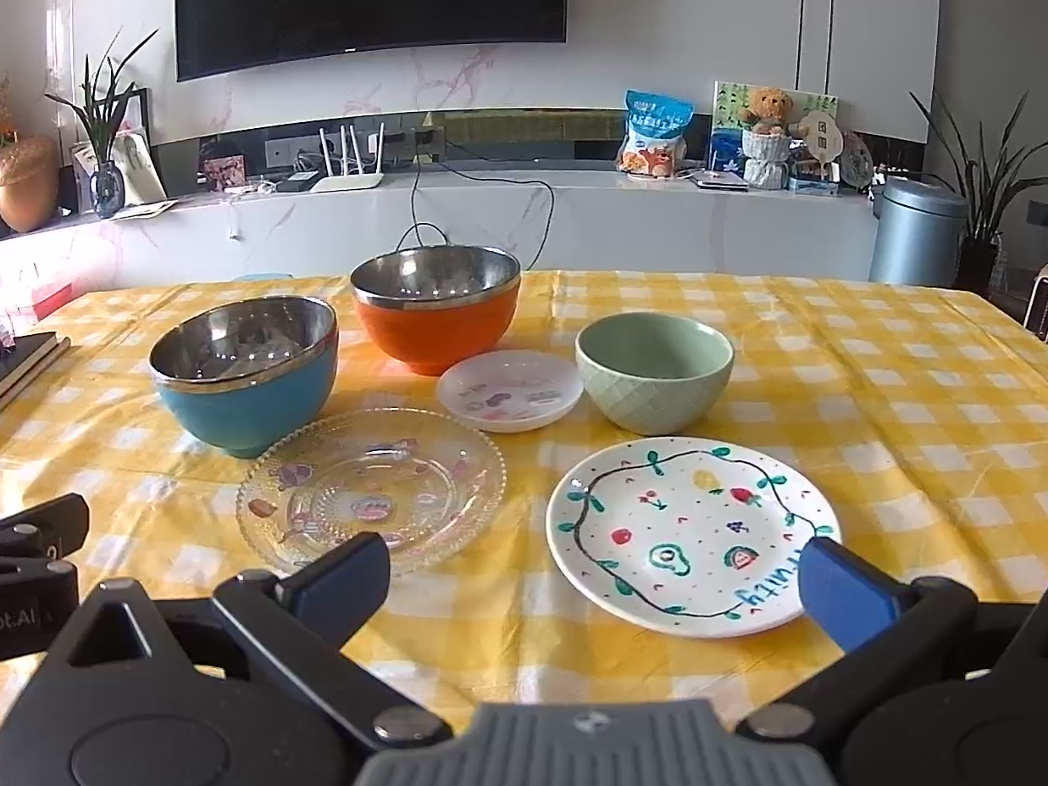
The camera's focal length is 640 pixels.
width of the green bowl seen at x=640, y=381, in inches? 4 inches
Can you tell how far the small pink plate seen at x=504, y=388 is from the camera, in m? 0.45 meters
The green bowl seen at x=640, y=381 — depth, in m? 0.36 meters
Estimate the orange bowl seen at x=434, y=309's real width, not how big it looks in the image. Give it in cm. 12 centimeters
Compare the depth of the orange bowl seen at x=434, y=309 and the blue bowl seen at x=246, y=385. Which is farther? the orange bowl
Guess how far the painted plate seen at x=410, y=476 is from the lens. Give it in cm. 36 centimeters
